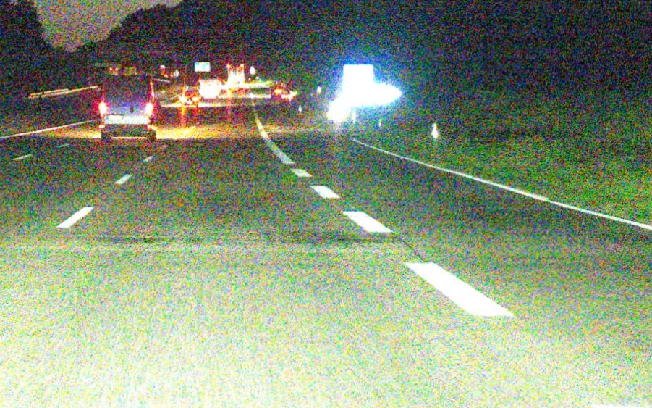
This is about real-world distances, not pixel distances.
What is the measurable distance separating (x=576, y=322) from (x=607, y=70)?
4749 cm

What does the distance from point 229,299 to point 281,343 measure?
359 cm

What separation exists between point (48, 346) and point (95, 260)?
864 centimetres

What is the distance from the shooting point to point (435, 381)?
46.6 ft

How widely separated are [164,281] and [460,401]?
29.0 ft

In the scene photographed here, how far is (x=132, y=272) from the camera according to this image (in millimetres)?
23148

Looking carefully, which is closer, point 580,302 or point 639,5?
point 580,302

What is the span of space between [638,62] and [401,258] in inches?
1526

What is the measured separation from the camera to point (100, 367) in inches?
583

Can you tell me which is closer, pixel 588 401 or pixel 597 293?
pixel 588 401

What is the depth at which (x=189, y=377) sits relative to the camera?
14178 millimetres

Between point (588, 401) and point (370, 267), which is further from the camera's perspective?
point (370, 267)

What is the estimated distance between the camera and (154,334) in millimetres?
16945

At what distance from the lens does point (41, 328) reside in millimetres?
17267

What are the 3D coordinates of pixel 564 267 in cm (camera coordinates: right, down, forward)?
(233, 61, 2439)

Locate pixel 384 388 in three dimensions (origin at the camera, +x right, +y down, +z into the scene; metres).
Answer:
(0.33, 1.02, 13.91)

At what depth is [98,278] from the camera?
2209 cm

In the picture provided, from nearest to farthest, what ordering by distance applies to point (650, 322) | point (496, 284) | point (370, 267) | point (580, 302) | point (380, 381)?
point (380, 381), point (650, 322), point (580, 302), point (496, 284), point (370, 267)

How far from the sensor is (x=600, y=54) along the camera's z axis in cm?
6592

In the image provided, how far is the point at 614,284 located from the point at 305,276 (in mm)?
2801

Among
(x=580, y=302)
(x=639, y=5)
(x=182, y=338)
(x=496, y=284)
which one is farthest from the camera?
(x=639, y=5)

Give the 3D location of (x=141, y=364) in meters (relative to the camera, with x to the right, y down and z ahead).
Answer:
(-1.12, 0.96, 15.03)

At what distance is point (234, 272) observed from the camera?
23.1m
